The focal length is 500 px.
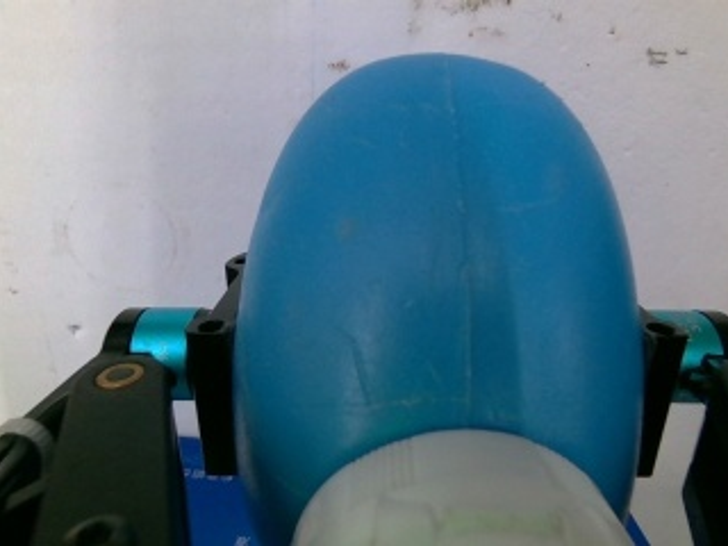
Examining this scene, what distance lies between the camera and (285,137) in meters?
0.204

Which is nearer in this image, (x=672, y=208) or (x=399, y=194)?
(x=399, y=194)

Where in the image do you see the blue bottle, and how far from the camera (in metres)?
[433,205], 0.070 metres

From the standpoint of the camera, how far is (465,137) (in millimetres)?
74

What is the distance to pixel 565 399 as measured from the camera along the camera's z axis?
0.215ft

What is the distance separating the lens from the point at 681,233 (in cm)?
21.5

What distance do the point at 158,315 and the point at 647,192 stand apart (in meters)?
0.202

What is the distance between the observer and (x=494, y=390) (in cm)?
6.5

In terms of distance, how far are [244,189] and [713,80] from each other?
19.6 cm

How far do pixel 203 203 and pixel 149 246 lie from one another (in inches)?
1.31

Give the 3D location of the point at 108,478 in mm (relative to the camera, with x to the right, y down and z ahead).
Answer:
(-29, 24, 57)

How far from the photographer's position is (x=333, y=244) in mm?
70

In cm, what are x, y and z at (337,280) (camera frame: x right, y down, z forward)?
(-0.4, 0.1, 6.8)

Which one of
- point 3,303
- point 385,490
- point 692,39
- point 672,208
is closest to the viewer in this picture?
point 385,490

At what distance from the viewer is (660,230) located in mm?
215

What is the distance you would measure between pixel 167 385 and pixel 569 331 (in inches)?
2.34

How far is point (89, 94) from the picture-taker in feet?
0.656

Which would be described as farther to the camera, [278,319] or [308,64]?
[308,64]
